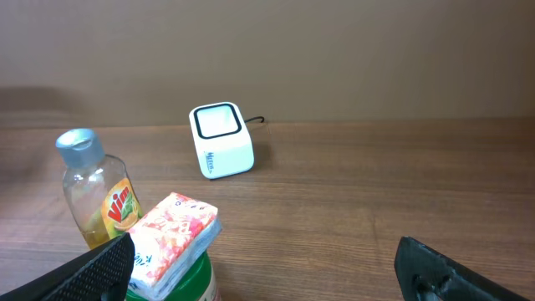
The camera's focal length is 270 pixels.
(1) What's the range from the camera to the green-lidded jar at (196,288)?
Solution: Maybe 0.192 metres.
(2) Would you say the white cube scanner at (221,138) is wider than 0.2 metres? Answer yes or no.
Solution: no
(3) Not the pixel distance, the real one: how far is the white cube scanner at (221,138) from the bottle at (101,199)?
Solution: My estimate is 0.216 metres.
